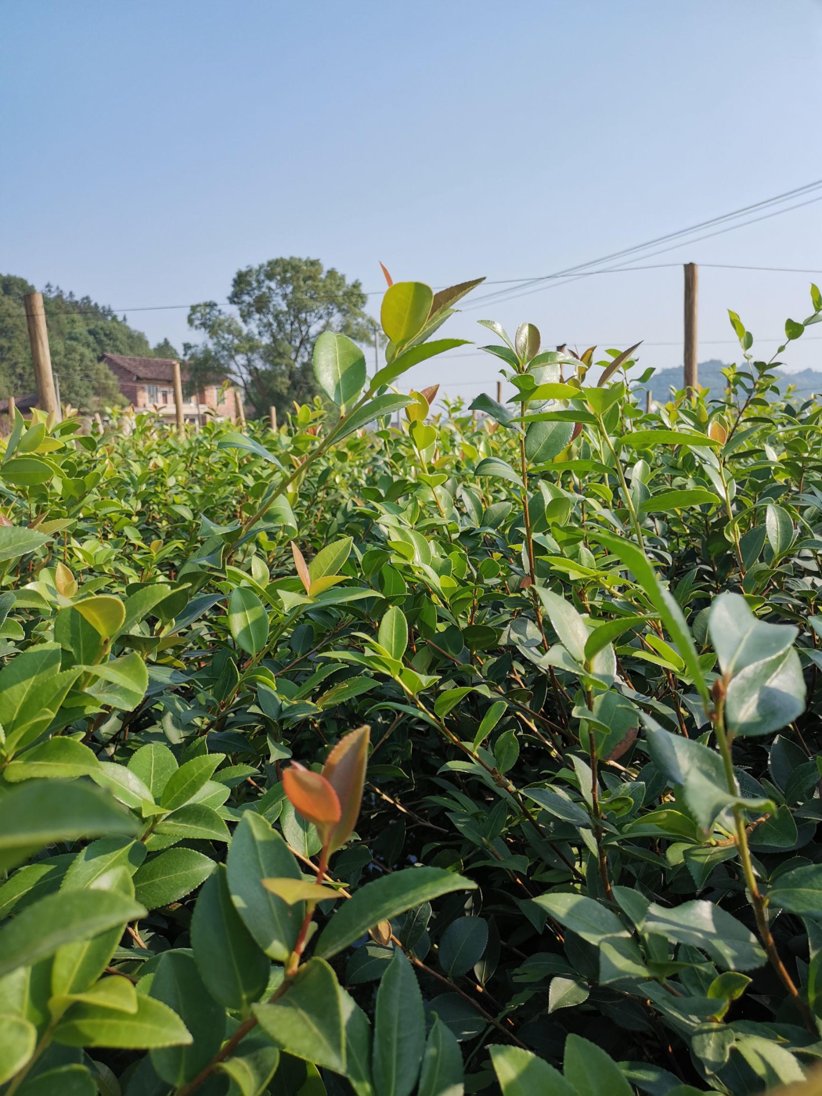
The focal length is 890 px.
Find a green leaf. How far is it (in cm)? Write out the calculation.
Location: (659, 604)
Endpoints: (597, 529), (709, 705)
Size in pixels = √((709 − 597)² + (705 − 529)²) = 209 px
Real size ≈ 7.4 cm
Depth = focal length × real size ÷ size in pixels = 890 × 7.4 ÷ 209 = 31.5 cm
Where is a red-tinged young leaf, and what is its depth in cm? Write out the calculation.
Location: (347, 780)
Endpoints: (339, 847), (353, 731)
Size in pixels = √((353 − 339)² + (847 − 731)²) = 117 px
Real size ≈ 4.4 cm
Depth = focal length × real size ÷ size in pixels = 890 × 4.4 ÷ 117 = 33.5 cm
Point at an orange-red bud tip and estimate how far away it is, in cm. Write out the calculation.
Location: (312, 798)
Endpoints: (289, 766), (332, 828)
Size in pixels = √((332 − 289)² + (828 − 766)²) = 75 px
Real size ≈ 2.6 cm
Depth = focal length × real size ÷ size in pixels = 890 × 2.6 ÷ 75 = 30.9 cm
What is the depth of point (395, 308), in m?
0.490
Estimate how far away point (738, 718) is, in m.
0.331
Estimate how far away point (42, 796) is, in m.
0.242
